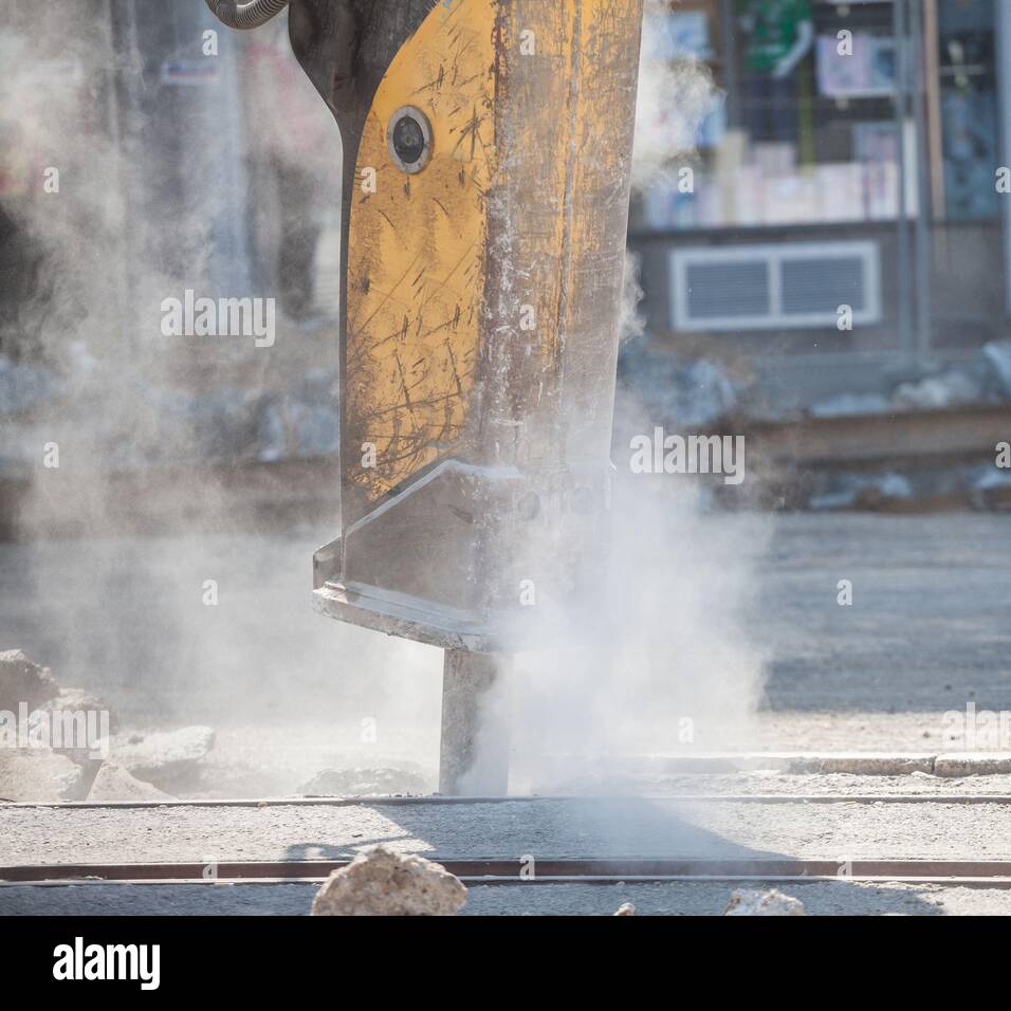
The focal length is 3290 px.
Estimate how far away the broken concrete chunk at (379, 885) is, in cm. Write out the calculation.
Edges: (315, 893), (468, 893)
Physical span: about 28.6 cm
Span in the image = 468 - 315 = 153 px
Depth = focal length * physical span / span in the image = 3290 * 28.6 / 153 = 615.0 cm
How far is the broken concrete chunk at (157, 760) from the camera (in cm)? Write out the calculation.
Edges: (111, 756), (215, 740)
Physical span: about 32.2 cm
Span in the image = sqrt((215 - 111)^2 + (756 - 740)^2) = 105 px
Depth = focal length * physical span / span in the image = 3290 * 32.2 / 105 = 1008.9 cm
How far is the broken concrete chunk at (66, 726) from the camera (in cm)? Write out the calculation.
Edges: (27, 725), (117, 725)
Physical span: about 28.1 cm
Span in the image = 117 - 27 = 90 px
Depth = focal length * physical span / span in the image = 3290 * 28.1 / 90 = 1027.2 cm
